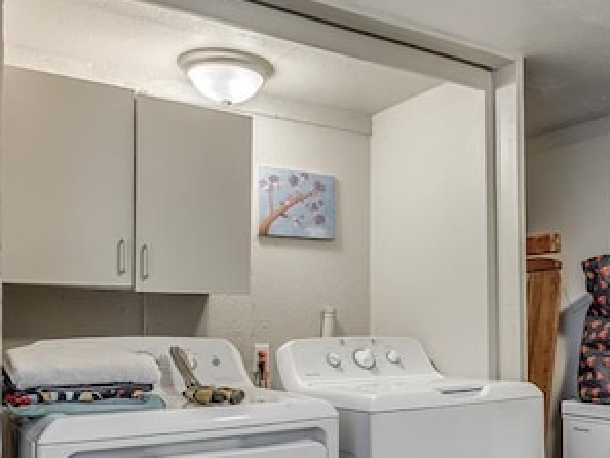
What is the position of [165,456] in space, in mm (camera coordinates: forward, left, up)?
(1650, 311, -521)

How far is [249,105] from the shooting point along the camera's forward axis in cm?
289

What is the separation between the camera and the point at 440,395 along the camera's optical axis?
1997 mm

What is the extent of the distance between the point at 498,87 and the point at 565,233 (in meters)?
1.05

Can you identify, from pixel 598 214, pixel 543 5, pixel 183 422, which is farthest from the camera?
pixel 598 214

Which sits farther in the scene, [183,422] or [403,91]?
[403,91]

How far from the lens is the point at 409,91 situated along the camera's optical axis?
281 centimetres

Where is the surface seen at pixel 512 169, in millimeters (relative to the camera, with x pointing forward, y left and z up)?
(2558, -758, 219)

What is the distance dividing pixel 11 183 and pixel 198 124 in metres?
0.60

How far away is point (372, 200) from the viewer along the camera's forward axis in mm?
3042

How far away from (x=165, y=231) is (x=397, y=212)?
3.18 ft

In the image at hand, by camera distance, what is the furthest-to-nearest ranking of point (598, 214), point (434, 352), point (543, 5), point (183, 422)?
point (598, 214)
point (434, 352)
point (543, 5)
point (183, 422)

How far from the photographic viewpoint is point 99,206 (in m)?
2.31

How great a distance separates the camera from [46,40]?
251 centimetres

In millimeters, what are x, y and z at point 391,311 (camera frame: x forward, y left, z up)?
(2889, -355, -337)

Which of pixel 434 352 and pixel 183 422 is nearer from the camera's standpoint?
pixel 183 422

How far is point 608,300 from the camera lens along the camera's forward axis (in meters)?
2.60

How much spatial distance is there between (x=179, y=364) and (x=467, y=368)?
102 cm

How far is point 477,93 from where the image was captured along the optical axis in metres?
2.64

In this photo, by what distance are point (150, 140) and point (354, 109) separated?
3.11ft

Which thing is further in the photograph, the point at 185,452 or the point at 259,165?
the point at 259,165

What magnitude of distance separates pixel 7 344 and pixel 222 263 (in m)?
0.72

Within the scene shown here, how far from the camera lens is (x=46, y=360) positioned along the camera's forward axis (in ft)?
5.86
